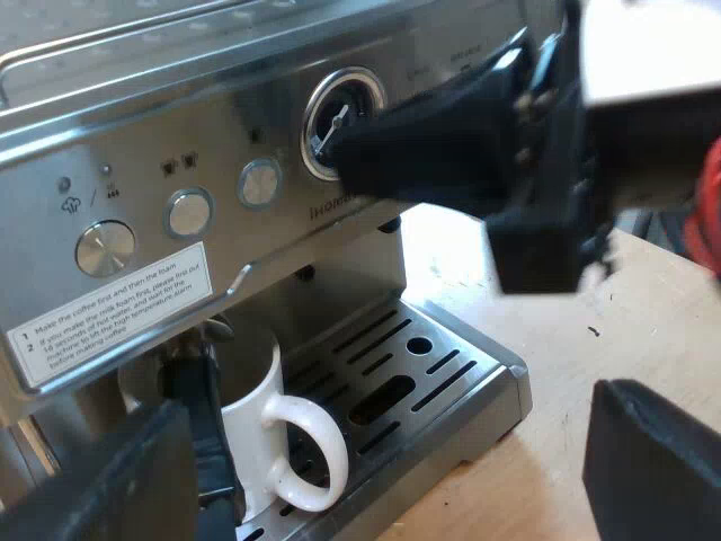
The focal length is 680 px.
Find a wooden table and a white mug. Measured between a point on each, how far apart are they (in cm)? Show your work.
Wooden table: at (631, 327), depth ≈ 60.4 cm
White mug: at (254, 417), depth ≈ 33.9 cm
Gap across the image ≈ 28.9 cm
Depth gap = 60.4 - 33.9 = 26.5 cm
Straight-line distance = sqrt(gap across the image^2 + depth gap^2) = sqrt(28.9^2 + 26.5^2) = 39.2 cm
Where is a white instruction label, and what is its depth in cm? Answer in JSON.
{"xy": [113, 310], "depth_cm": 22.8}
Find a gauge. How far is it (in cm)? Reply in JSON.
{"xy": [338, 113], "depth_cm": 26.6}
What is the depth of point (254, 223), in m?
0.26
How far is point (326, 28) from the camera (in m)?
0.24
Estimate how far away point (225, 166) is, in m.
0.23
